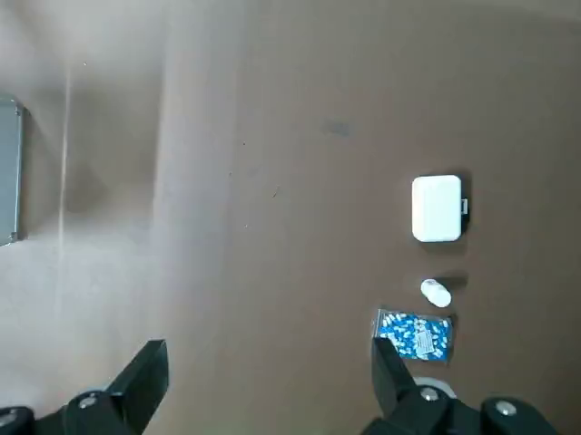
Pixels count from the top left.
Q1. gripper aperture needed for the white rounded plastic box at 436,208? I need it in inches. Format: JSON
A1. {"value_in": 4.0}

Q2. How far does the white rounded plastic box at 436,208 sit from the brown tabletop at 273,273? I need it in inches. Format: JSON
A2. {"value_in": 11.6}

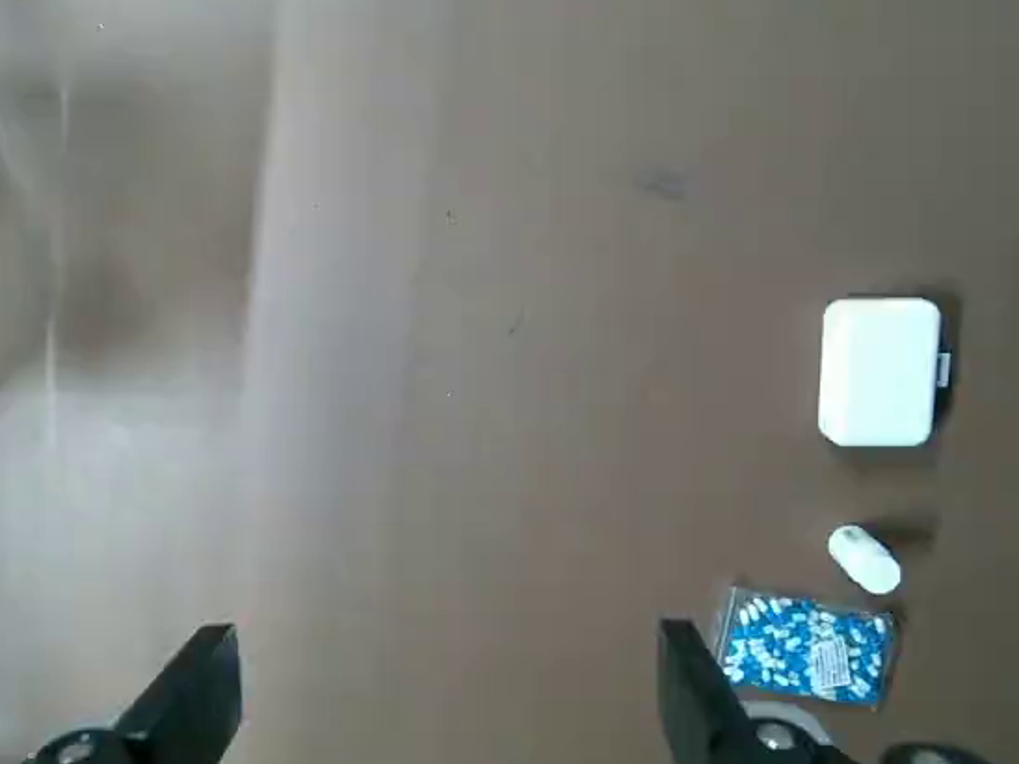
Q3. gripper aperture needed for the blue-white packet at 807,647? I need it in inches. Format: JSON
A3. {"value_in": 3.3}

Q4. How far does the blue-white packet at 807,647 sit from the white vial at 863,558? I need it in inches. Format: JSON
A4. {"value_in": 3.9}

